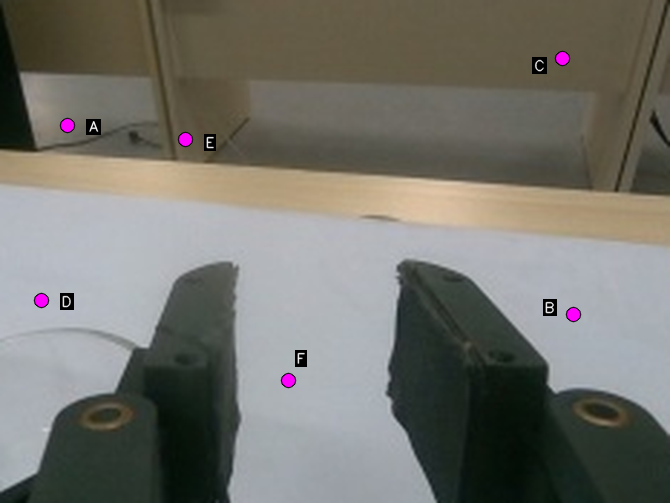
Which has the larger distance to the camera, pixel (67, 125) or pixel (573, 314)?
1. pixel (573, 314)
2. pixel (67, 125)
2

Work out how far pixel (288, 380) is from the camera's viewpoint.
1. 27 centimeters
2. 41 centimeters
1

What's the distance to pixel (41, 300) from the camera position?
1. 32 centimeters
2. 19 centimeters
1

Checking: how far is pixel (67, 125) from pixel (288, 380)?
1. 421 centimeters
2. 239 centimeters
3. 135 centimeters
2

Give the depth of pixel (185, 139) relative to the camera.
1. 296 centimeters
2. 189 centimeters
2

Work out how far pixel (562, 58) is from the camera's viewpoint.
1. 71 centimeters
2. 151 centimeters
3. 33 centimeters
2

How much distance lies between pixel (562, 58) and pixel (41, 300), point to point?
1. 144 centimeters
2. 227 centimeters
1

